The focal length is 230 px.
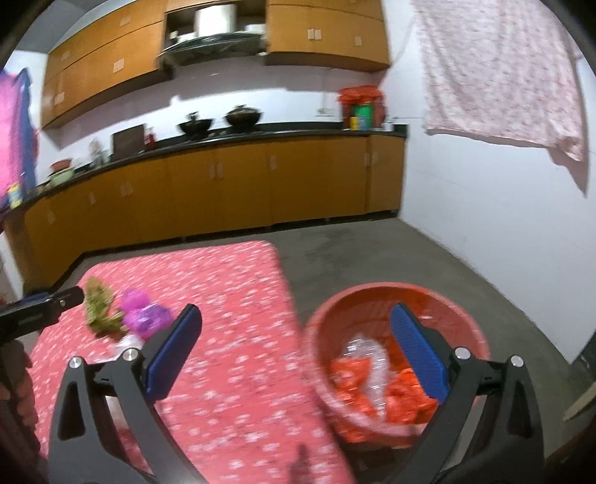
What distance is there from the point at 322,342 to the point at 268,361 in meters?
0.081

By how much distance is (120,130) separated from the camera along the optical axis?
1.550m

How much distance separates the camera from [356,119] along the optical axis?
5.713ft

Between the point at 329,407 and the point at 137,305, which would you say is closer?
the point at 329,407

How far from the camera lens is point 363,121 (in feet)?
5.654

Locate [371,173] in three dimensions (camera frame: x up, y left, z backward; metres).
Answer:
(0.568, -0.602, -1.720)

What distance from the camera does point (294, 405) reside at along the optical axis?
19.7cm

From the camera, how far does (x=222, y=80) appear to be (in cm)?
162.0

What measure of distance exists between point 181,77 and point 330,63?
4.583ft

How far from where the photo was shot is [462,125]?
1008 millimetres

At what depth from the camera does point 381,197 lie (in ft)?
6.019

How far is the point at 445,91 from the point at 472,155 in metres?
0.486

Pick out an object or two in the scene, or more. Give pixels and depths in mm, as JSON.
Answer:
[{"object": "red basin", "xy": [376, 294], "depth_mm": 380}]

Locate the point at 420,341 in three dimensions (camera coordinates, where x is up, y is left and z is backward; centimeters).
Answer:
(-4.0, -5.0, -7.8)

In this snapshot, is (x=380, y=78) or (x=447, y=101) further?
(x=380, y=78)

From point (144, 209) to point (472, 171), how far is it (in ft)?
7.550

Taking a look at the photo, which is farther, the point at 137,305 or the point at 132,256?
the point at 132,256

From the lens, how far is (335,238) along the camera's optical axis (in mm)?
1666
